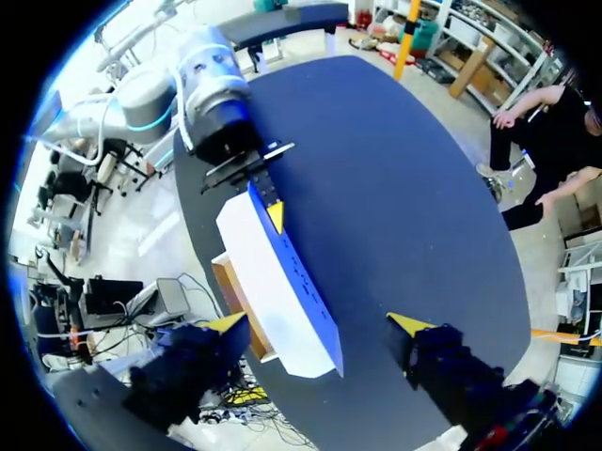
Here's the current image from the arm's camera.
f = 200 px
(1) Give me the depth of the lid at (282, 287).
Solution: Around 17 cm.
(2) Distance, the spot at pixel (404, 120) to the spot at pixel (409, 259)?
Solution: Around 35 cm.
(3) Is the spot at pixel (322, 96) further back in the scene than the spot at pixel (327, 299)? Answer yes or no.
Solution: Yes.
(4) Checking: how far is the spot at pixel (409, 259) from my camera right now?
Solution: Around 34 cm.
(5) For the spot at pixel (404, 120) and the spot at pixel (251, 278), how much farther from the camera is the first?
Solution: Around 23 cm.
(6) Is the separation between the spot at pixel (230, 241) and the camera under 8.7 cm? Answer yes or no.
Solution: No.
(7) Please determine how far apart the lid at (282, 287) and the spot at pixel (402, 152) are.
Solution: Around 39 cm.
